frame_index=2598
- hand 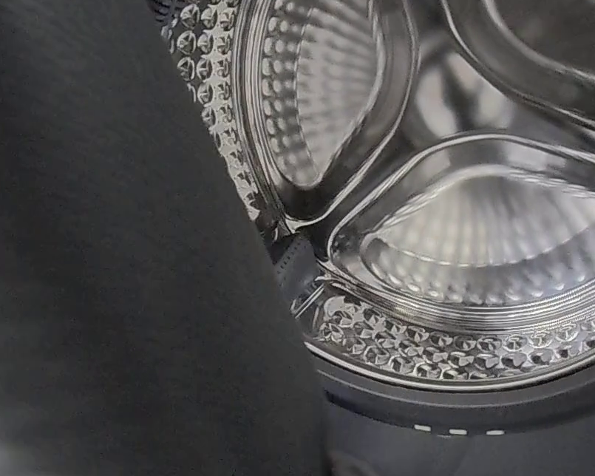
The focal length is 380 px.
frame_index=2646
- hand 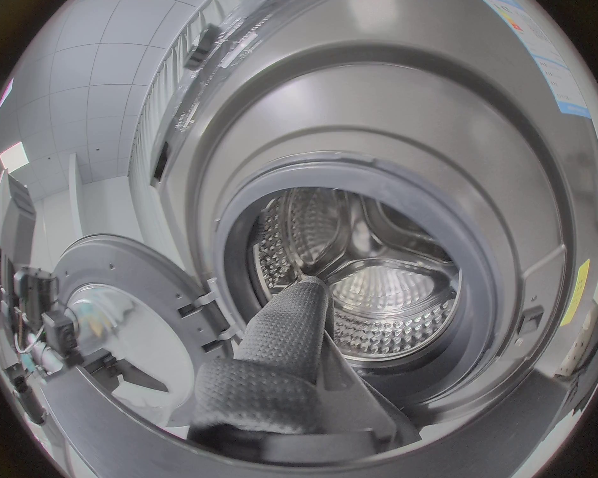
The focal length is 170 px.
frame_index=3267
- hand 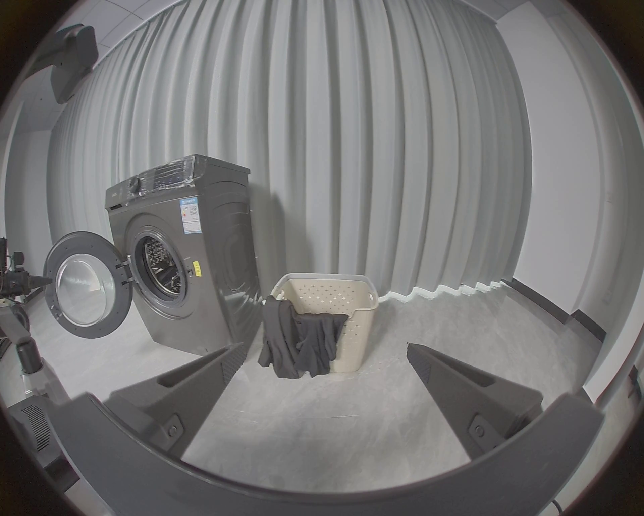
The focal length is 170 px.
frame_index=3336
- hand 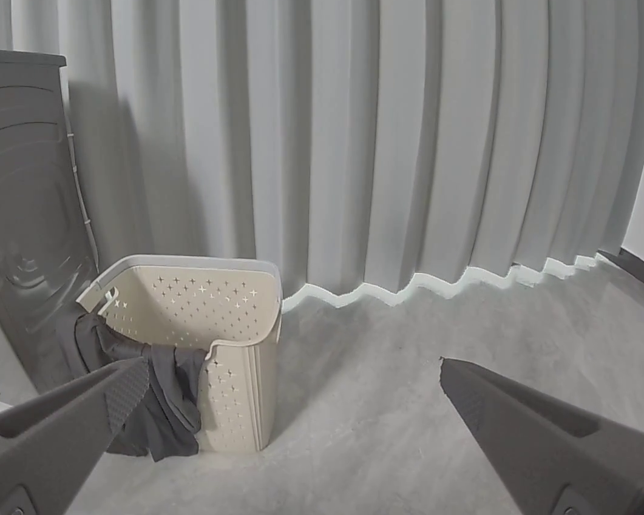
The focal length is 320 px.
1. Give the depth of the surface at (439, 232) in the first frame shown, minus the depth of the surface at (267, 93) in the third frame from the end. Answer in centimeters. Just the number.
32.2
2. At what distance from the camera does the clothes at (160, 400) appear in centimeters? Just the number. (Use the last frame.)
49.0
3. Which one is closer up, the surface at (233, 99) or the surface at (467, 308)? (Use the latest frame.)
surface at (233, 99)
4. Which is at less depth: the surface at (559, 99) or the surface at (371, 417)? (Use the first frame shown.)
surface at (371, 417)
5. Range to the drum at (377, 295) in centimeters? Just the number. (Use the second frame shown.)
42.7
